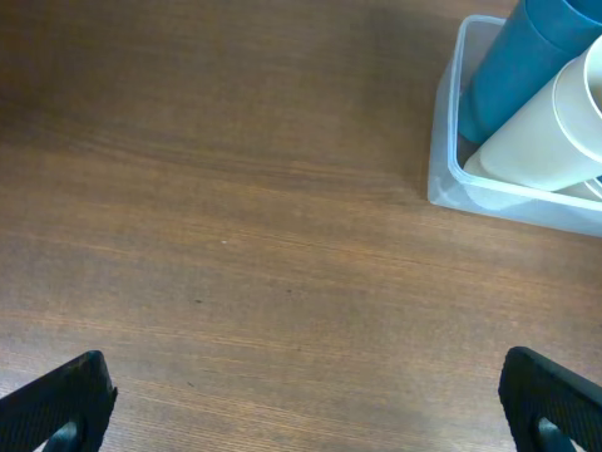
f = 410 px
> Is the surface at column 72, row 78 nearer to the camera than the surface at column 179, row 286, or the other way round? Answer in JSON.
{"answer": "surface at column 179, row 286"}
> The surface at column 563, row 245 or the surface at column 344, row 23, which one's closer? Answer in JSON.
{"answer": "surface at column 563, row 245"}
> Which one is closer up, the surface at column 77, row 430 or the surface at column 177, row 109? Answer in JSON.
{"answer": "surface at column 77, row 430"}
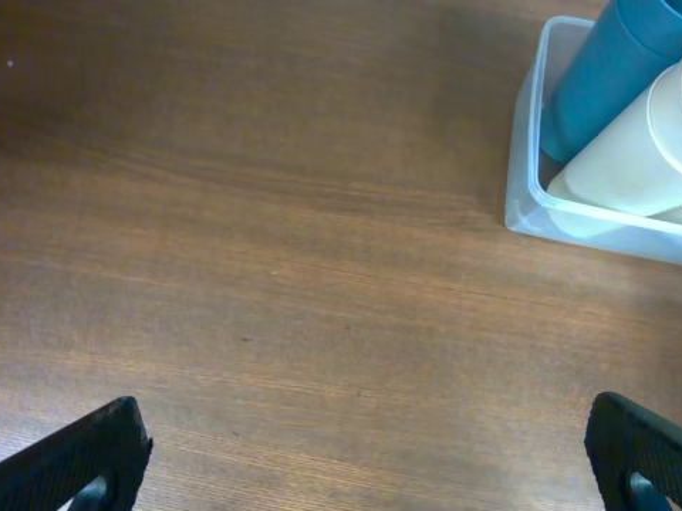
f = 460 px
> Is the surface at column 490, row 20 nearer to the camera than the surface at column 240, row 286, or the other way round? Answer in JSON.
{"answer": "surface at column 240, row 286"}
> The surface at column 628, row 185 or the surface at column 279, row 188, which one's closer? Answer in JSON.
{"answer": "surface at column 628, row 185"}
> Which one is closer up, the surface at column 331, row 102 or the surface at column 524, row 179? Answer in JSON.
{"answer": "surface at column 524, row 179"}
